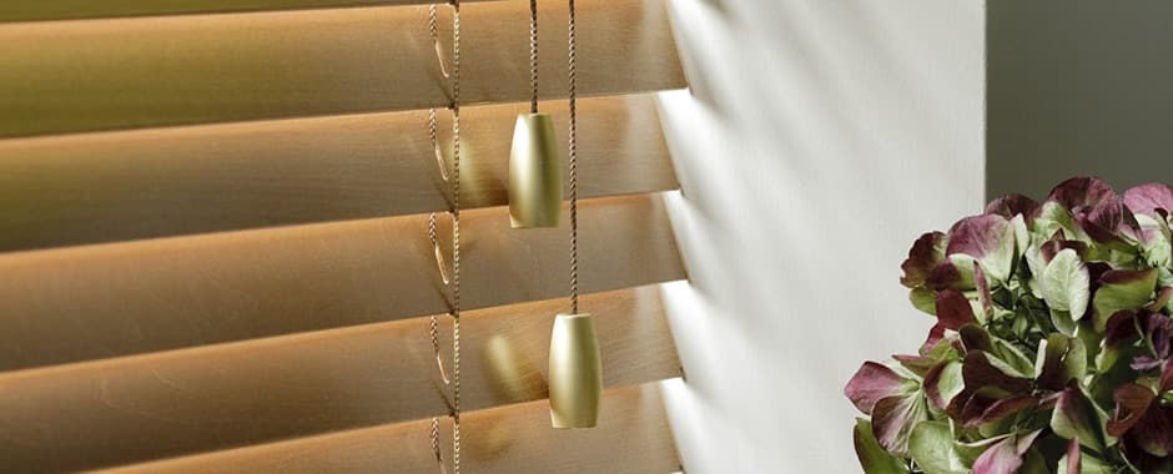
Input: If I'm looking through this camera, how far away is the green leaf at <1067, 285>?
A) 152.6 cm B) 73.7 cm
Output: B
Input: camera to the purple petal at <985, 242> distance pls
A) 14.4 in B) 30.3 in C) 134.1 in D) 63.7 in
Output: B
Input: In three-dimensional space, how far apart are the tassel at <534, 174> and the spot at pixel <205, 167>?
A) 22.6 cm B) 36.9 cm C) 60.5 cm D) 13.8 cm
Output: D
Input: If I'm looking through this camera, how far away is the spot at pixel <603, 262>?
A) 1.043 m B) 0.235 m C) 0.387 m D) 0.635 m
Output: A
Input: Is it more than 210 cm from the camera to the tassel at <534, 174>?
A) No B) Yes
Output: A
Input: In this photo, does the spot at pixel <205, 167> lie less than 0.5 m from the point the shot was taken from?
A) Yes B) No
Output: B
